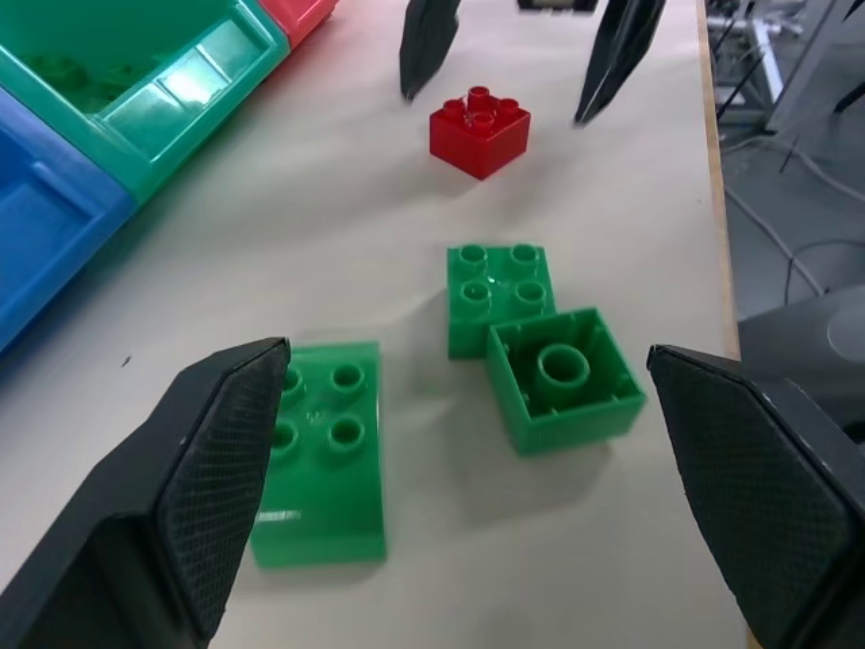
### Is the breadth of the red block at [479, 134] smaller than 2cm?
no

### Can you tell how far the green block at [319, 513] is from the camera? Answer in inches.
4.6in

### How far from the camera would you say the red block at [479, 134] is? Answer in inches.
8.3in

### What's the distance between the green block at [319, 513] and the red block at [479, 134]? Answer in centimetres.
15.7cm

